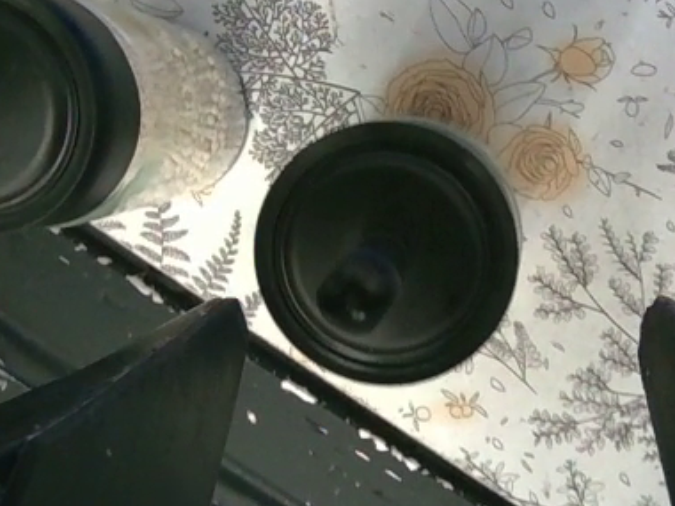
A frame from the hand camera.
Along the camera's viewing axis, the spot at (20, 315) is 321 millimeters out.
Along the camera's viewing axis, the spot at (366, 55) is 276 millimeters out.
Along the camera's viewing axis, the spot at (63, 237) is 312 millimeters out.
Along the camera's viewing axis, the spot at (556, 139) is 268 millimeters out.
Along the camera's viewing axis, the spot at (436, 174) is 170 millimeters out.
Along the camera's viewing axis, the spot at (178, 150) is 233 millimeters out.
